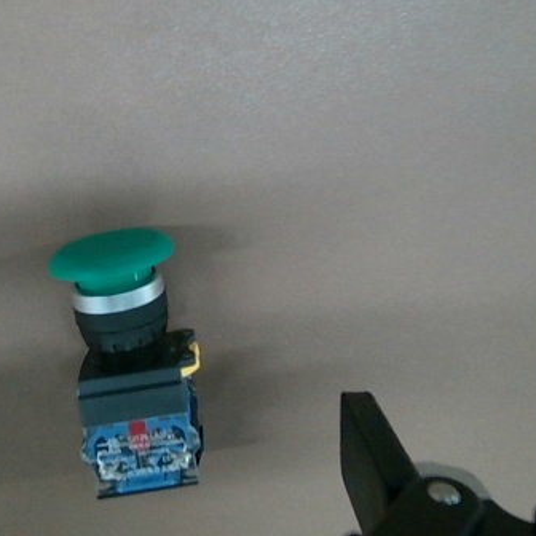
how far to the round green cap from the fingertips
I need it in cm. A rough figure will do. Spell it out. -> Five centimetres.
